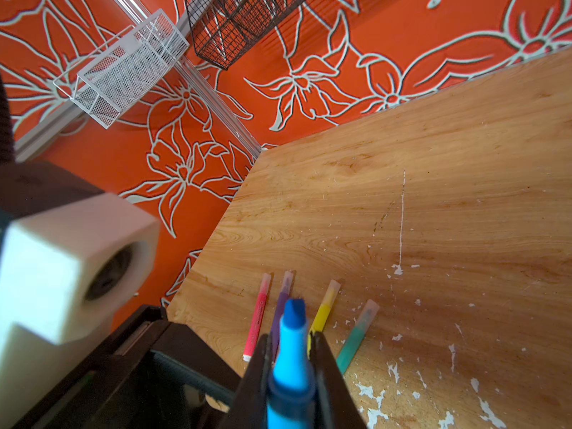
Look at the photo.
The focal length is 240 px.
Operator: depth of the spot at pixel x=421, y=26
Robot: 42.6 cm
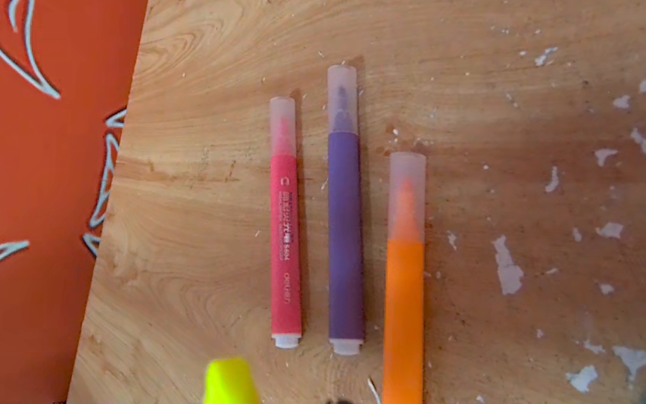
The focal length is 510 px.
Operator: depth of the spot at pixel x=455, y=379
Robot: 20.9 cm
